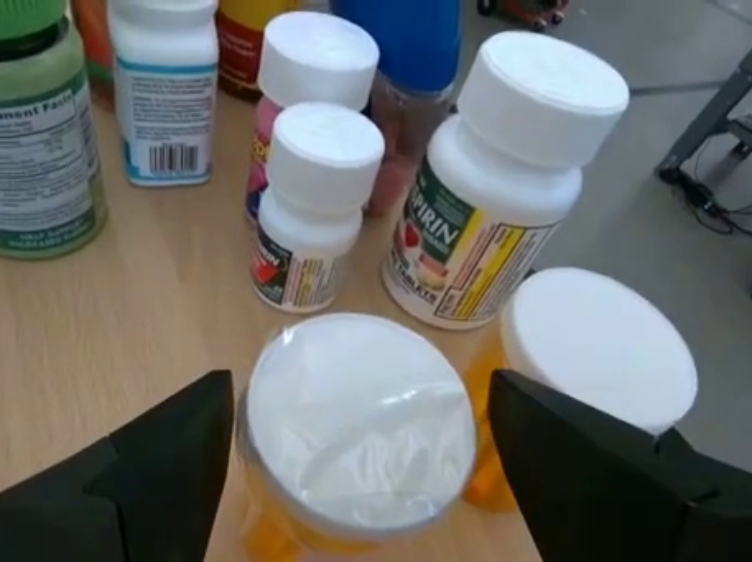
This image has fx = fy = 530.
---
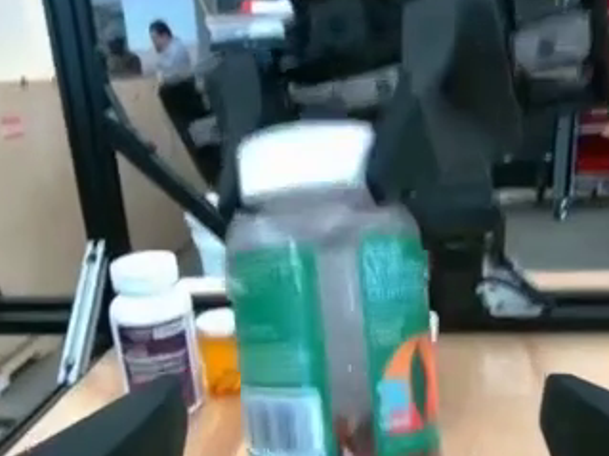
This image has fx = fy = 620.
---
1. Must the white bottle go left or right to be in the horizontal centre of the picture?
right
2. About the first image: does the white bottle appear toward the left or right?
left
